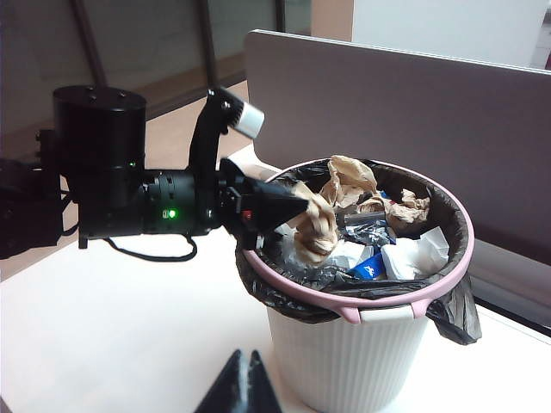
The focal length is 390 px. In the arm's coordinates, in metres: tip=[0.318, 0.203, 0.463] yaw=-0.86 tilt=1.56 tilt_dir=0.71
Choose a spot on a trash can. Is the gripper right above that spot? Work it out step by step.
Trash can: pixel (344, 361)
Where the gripper would land: below the image
Offset right in the image ≈ 0.054 m
Offset up in the image ≈ 0.203 m
Image right, in the arm's axes = (cos(yaw), sin(yaw)) = (cos(-0.86), sin(-0.86)) = (0.652, -0.758)
Image up, in the arm's axes = (-sin(yaw), cos(yaw)) = (0.758, 0.652)
Move = offset right · image right + offset up · image up = 0.054 · (0.652, -0.758) + 0.203 · (0.758, 0.652) = (0.189, 0.091) m
Target = tip + move = (0.318, 0.203) + (0.189, 0.091) = (0.507, 0.294) m
Distance to move = √(0.189² + 0.091²) = 0.210 m
Lined up (within 0.02 m)? 0.210 ≥ 0.02, so no
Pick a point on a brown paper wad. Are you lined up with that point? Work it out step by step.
Brown paper wad: pixel (314, 225)
Where the gripper would land: below the image
Offset right in the image ≈ 0.028 m
Offset up in the image ≈ 0.279 m
Image right, in the arm's axes = (cos(yaw), sin(yaw)) = (cos(-0.86), sin(-0.86)) = (0.652, -0.758)
Image up, in the arm's axes = (-sin(yaw), cos(yaw)) = (0.758, 0.652)
Move = offset right · image right + offset up · image up = 0.028 · (0.652, -0.758) + 0.279 · (0.758, 0.652) = (0.230, 0.161) m
Target = tip + move = (0.318, 0.203) + (0.230, 0.161) = (0.548, 0.364) m
Distance to move = √(0.230² + 0.161²) = 0.281 m
Lined up (within 0.02 m)? 0.281 ≥ 0.02, so no
